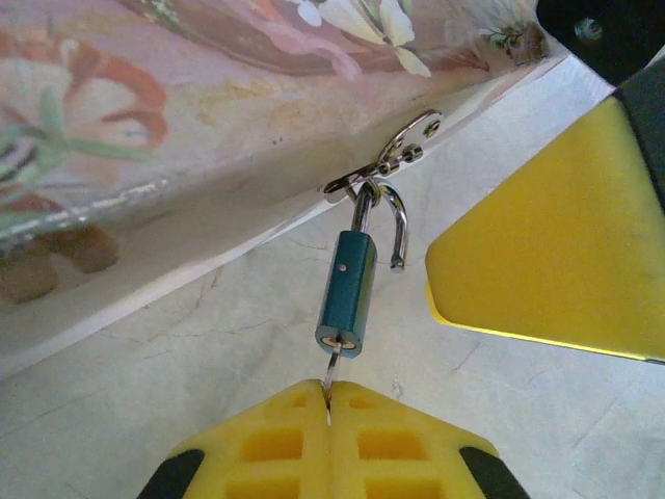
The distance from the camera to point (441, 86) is 8.9 cm.
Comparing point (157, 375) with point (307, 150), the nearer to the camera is point (307, 150).
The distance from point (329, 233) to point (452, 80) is 8.7 cm.
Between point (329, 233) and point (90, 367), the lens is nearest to point (90, 367).
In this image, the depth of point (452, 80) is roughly 9.3 cm.
